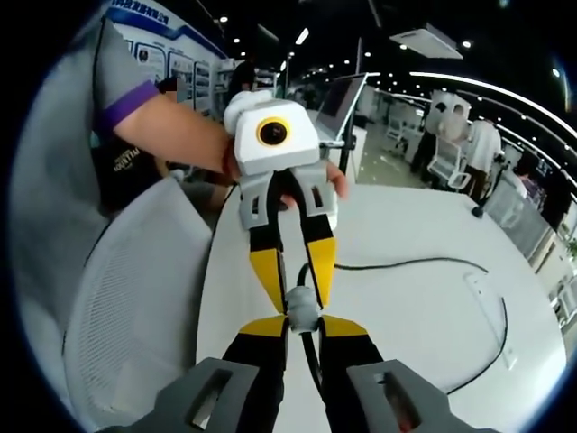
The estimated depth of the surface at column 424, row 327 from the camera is 24.4 cm.
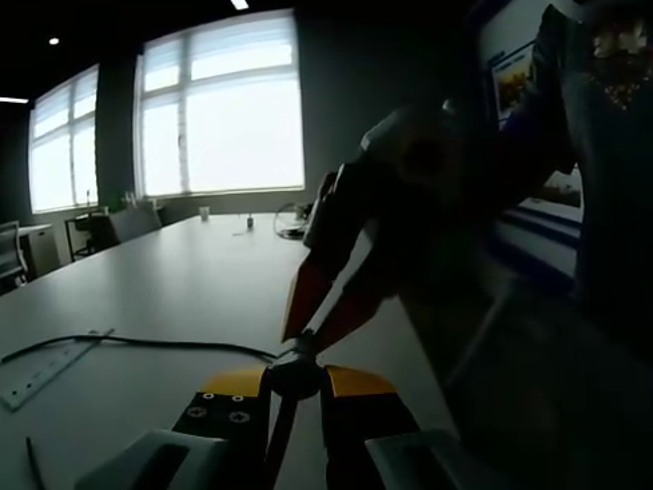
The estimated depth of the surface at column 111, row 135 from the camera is 235.7 cm.
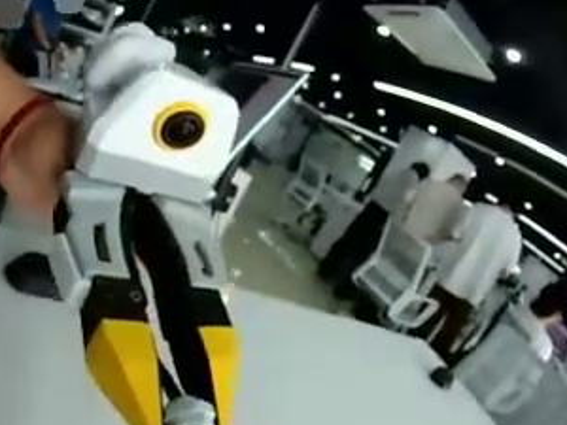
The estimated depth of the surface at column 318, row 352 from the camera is 67.2 cm.
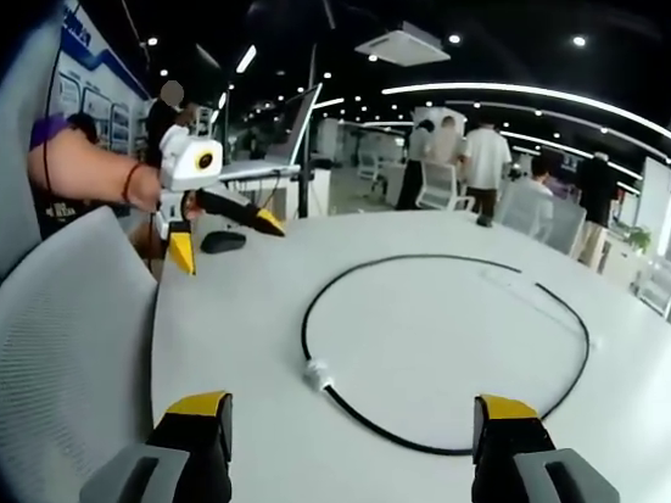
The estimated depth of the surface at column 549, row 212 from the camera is 83.8 cm.
